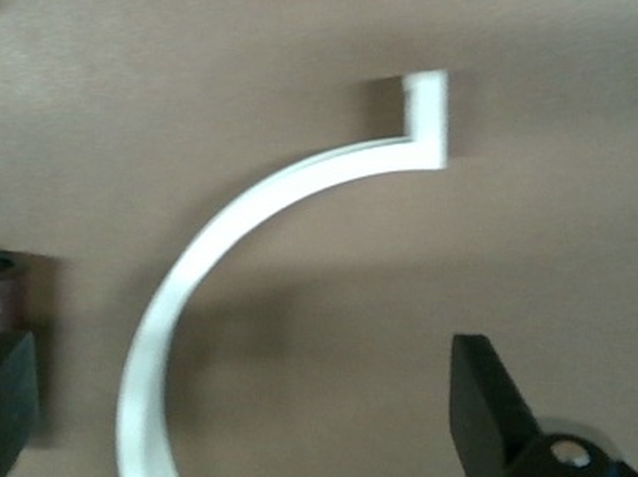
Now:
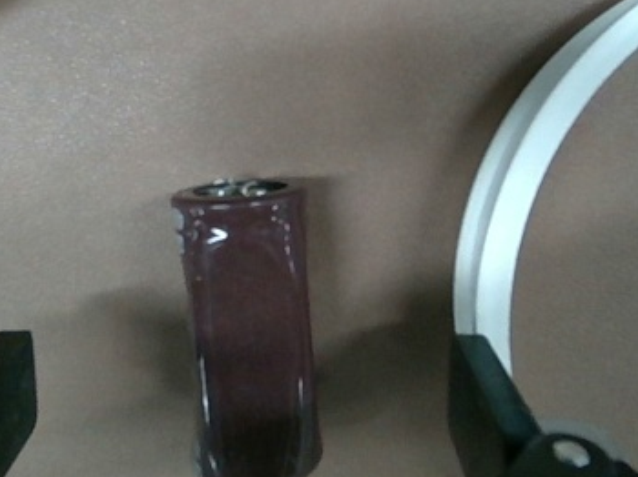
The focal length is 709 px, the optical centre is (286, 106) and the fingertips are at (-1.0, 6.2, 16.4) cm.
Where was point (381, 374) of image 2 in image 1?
[71, 413]
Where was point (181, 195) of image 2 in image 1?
out of view
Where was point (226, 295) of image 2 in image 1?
out of view
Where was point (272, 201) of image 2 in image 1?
out of view
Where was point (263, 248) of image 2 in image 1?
out of view
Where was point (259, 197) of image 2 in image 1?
out of view
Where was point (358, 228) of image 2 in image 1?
[77, 300]
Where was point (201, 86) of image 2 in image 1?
out of view
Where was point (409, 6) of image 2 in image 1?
[139, 135]
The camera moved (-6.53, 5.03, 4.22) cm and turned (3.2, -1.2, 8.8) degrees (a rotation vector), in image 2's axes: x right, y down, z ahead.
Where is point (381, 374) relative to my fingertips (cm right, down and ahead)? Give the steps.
Match in image 1: (71, 413)
Lens distortion: small
With the camera's turn undone = (71, 413) rotated by (-3.2, 1.2, -8.8) degrees = (135, 488)
Parallax in x = 135 - 381 = -246 px
Pixels from centre = 135 - 286 = -151 px
Depth = (focal length * move right - pixels from centre * move ahead) / parallax = (709 * (-6.53) - (-151) * 4.22) / (-246) = (-4629.77 - (-637.22)) / (-246) = -3992.55 / (-246) = 16.2 cm
Right of the camera = (x - centre x) * depth / focal length = (381 - 286) * 16.2 / 709 = 2.2 cm
Down from the camera = (y - centre y) * depth / focal length = (374 - 106) * 16.2 / 709 = 6.1 cm
Offset = (right, down, depth) - fingertips = (2.2, 6.1, 16.2) - (-1.0, 6.2, 16.4) = (3.2, -0.1, -0.2) cm
Between the fingers? maybe
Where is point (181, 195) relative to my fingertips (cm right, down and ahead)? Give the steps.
Match in image 1: out of view, so can't triangulate
Depth by eye ≈ 16.0 cm
Right of the camera = (x - centre x) * depth / focal length = (181 - 286) * 16.0 / 709 = -2.4 cm
Down from the camera = (y - centre y) * depth / focal length = (195 - 106) * 16.0 / 709 = 2.0 cm
Offset = (right, down, depth) - fingertips = (-2.4, 2.0, 16.0) - (-1.0, 6.2, 16.4) = (-1.4, -4.2, -0.4) cm
Between the fingers? no
